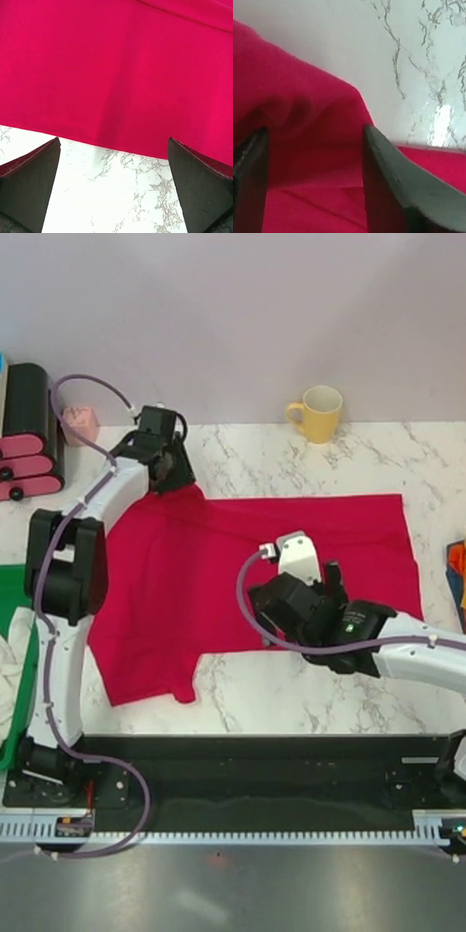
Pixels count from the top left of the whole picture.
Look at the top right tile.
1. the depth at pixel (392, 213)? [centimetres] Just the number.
9.0
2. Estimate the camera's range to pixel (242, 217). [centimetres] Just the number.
9.5
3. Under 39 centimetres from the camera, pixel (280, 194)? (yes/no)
Yes.
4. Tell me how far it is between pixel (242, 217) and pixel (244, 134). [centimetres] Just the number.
7.3
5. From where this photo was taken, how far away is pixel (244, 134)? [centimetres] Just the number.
16.4
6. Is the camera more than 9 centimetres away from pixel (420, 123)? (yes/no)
Yes.
